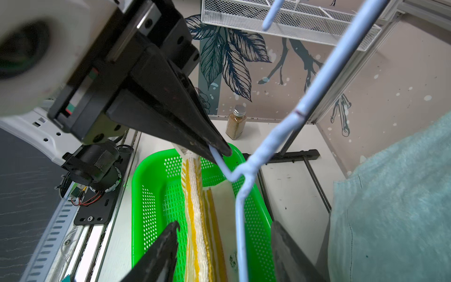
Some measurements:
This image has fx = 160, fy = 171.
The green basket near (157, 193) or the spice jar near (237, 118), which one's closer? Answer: the green basket
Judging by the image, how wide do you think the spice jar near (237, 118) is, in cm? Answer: 5.8 centimeters
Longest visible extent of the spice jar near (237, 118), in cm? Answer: 11.8 centimeters
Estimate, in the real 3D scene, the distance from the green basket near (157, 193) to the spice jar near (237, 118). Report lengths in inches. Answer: 12.2 inches
